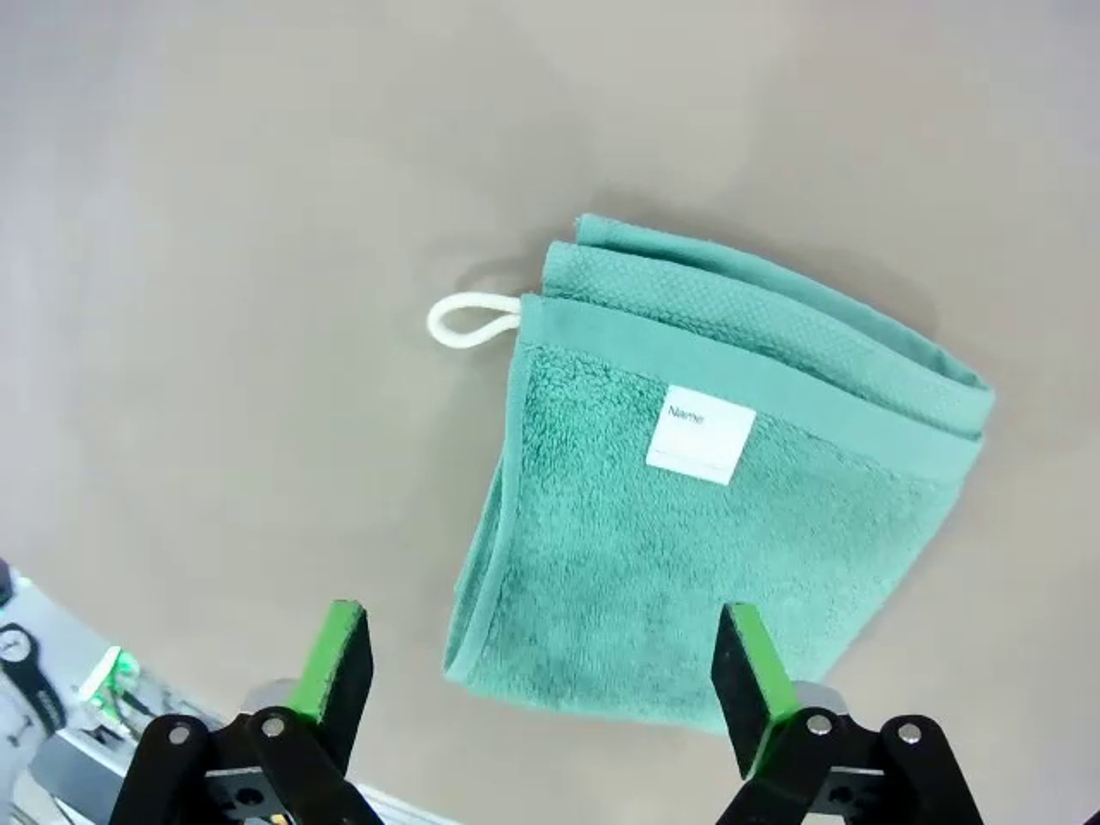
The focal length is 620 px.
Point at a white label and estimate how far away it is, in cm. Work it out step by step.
Position in the image: (700, 433)
Endpoints: (656, 423), (742, 450)
Span in pixels = sqrt((742 - 656)**2 + (450 - 423)**2) = 90 px
Real span ~ 3.0 cm
Distance from the camera = focal length * real span / span in pixels = 620 * 3.0 / 90 = 20.7 cm
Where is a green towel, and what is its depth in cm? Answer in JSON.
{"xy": [605, 566], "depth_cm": 22.4}
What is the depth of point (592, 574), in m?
0.23
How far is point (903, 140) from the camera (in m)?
0.18
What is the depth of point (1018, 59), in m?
0.15
